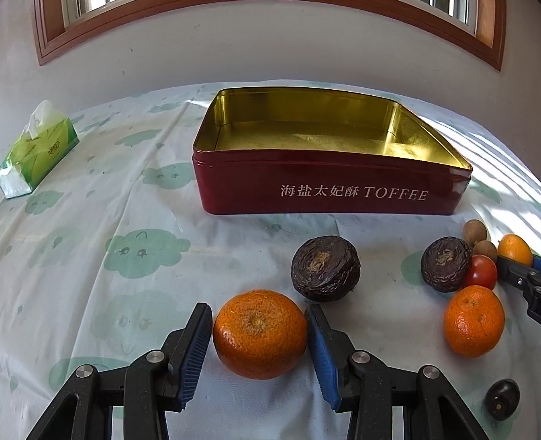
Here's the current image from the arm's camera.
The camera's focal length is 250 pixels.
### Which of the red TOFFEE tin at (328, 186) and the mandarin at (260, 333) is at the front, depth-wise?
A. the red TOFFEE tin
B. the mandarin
B

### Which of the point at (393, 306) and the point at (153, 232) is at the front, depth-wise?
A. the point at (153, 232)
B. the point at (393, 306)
B

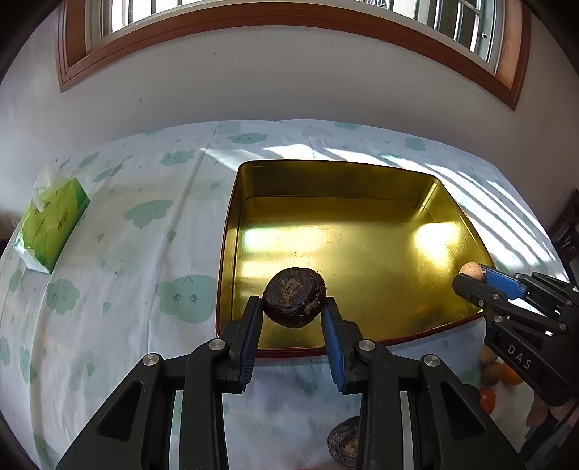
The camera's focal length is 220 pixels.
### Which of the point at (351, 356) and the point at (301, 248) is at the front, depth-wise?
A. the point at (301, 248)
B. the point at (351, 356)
B

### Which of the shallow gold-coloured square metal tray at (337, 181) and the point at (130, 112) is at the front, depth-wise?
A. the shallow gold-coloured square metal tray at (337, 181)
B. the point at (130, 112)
A

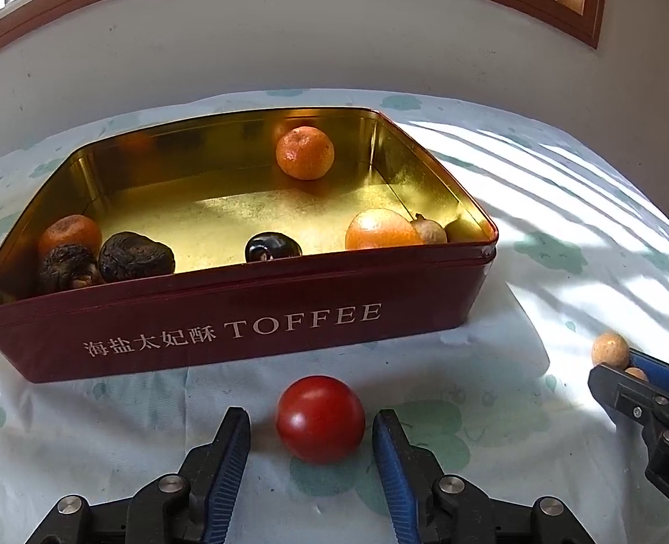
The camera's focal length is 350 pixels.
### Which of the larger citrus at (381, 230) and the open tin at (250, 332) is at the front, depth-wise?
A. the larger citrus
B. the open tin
B

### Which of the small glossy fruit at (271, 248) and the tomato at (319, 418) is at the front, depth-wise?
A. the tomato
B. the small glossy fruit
A

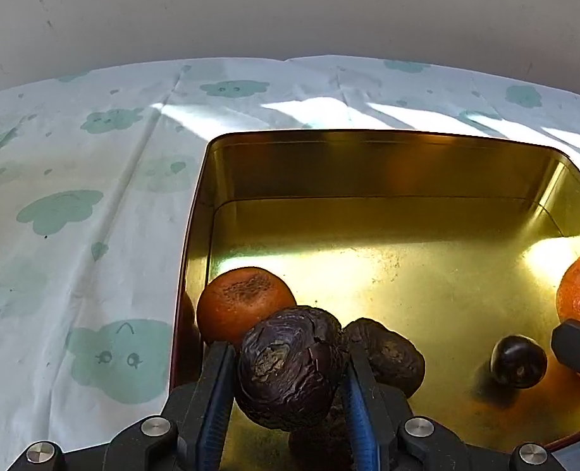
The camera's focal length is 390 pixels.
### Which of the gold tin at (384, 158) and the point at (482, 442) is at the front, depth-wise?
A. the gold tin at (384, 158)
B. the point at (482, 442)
B

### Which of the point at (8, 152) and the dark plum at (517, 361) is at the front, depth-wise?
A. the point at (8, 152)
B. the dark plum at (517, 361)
B

